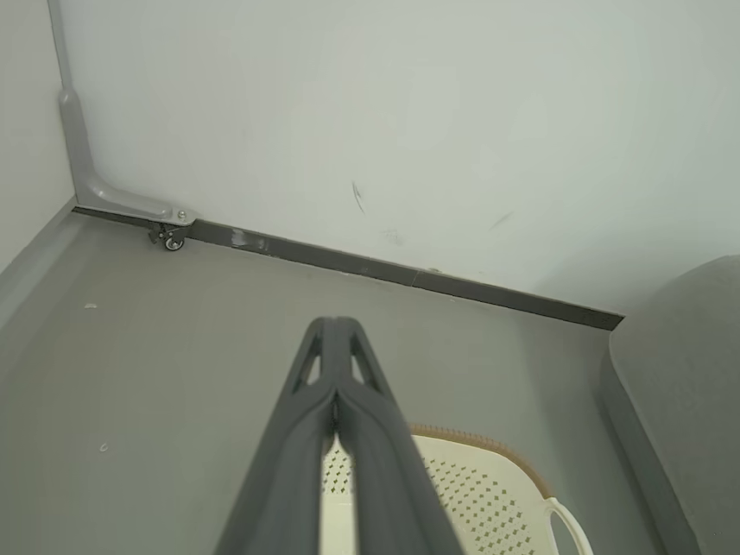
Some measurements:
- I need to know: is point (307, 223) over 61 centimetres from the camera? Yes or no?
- Yes
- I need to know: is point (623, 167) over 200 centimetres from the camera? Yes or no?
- No
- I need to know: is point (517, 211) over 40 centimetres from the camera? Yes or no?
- Yes
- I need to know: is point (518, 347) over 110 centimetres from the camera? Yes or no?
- No
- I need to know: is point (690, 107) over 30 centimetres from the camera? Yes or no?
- Yes
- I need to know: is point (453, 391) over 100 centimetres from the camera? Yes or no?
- No
